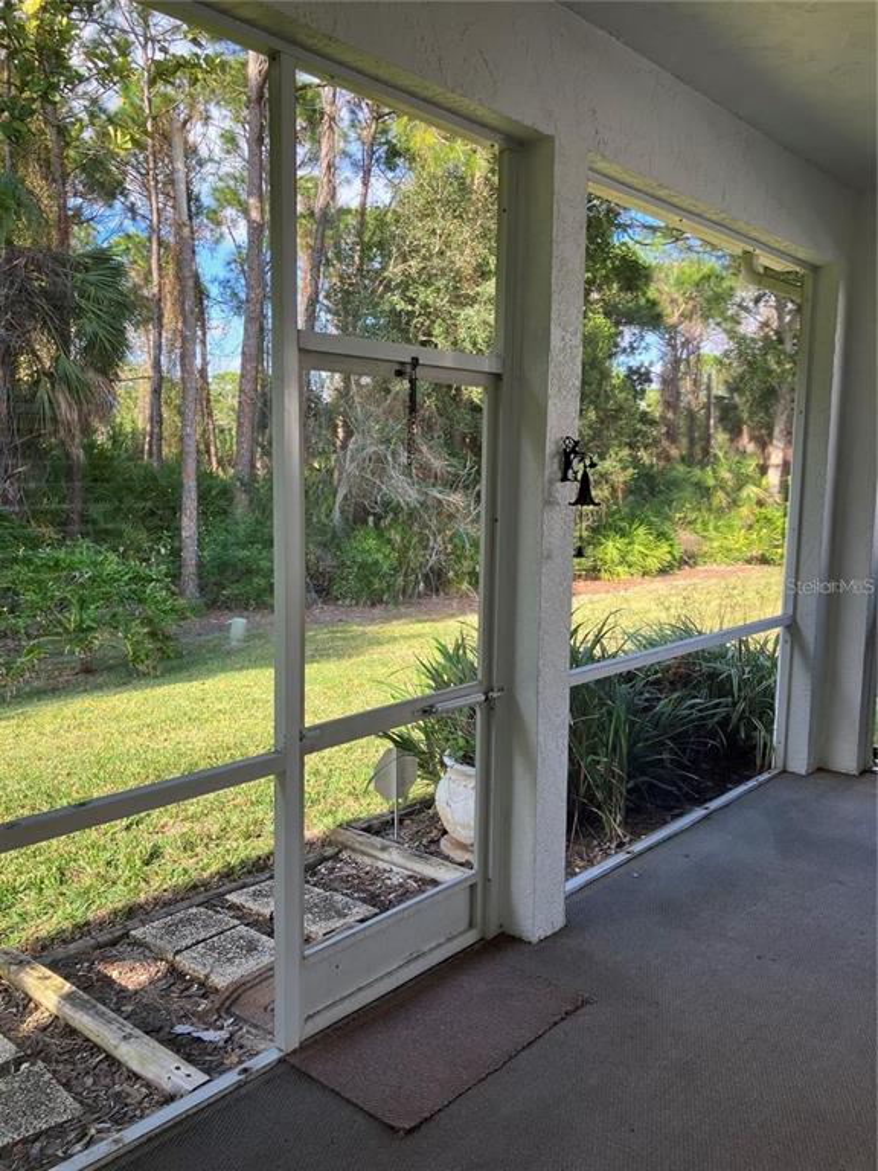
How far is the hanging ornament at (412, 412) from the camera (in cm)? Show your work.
Edge pixels: (413, 356), (409, 468)
True size ≈ 33.4 cm
Size in pixels = √((413 - 409)² + (468 - 356)²) = 112 px
Focal length ≈ 950 px
Distance = focal length × true size / size in pixels = 950 × 33.4 / 112 = 283.3 cm
